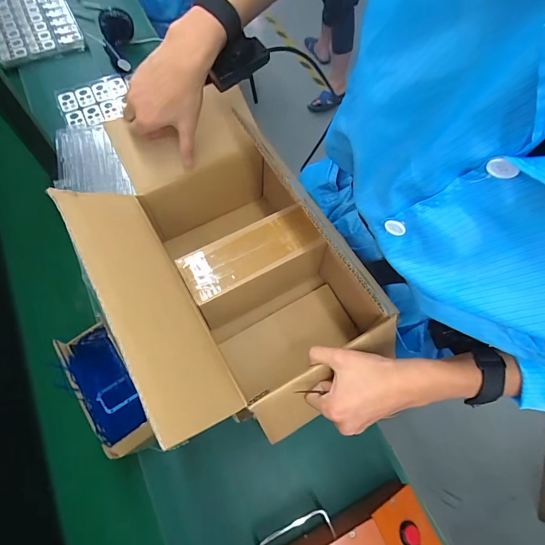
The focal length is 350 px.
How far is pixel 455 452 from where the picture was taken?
133.2 centimetres

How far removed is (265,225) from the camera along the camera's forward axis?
469mm

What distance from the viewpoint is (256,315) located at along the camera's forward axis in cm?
53.6

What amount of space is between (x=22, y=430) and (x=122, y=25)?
104.5 cm

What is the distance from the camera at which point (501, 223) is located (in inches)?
10.42

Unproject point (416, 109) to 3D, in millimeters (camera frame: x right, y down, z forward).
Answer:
(107, -121, 260)

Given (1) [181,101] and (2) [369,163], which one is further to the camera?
(1) [181,101]

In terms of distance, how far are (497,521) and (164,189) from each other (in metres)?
1.558

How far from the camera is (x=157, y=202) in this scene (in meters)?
0.496

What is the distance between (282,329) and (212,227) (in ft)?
0.735

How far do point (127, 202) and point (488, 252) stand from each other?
1.309 feet

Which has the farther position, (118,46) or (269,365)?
(118,46)

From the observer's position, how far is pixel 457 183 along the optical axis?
0.268 metres

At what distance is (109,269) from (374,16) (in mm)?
315

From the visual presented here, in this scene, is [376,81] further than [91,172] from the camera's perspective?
No

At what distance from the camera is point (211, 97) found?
19.10 inches

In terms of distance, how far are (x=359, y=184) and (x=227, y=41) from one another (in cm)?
20.3

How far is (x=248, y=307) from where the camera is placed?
1.764ft

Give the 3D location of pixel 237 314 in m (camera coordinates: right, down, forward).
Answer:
(-0.053, 0.064, 0.532)

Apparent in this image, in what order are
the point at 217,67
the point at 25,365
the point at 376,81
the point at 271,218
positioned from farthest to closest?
1. the point at 25,365
2. the point at 271,218
3. the point at 217,67
4. the point at 376,81

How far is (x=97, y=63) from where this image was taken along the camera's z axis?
103.3 centimetres

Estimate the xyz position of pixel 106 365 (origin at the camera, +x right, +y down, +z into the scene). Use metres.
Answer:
(-0.268, 0.150, 0.567)

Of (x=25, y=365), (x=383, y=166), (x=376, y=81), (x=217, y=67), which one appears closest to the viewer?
(x=376, y=81)
